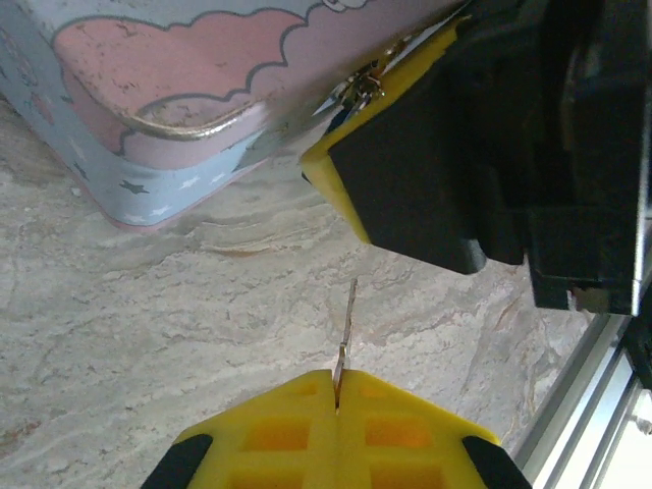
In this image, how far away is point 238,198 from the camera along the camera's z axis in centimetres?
16.4

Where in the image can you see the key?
(346, 324)

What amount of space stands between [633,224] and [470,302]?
0.167m

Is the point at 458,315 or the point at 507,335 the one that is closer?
the point at 458,315

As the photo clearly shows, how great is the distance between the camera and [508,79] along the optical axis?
2.93 inches

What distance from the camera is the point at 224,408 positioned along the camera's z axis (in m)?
0.149

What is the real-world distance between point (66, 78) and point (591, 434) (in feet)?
1.165

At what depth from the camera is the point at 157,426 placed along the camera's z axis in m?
0.136

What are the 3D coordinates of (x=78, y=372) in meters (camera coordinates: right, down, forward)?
(-0.081, 0.041, 0.126)

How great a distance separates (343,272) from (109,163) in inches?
4.62

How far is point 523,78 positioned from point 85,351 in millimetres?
143

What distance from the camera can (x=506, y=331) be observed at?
246 mm

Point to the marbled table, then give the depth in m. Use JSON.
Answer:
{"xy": [144, 307], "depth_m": 0.139}

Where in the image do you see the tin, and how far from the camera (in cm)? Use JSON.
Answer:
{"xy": [154, 71], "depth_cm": 7.2}

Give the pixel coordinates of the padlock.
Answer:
(364, 86)

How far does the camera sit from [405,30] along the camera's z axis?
0.101 metres

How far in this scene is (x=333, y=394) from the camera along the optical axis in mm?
77

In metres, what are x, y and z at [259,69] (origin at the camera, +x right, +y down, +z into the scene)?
(-0.015, -0.036, 0.081)

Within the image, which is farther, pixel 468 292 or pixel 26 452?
pixel 468 292

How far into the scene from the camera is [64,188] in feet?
0.432

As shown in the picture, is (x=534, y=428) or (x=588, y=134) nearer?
(x=588, y=134)
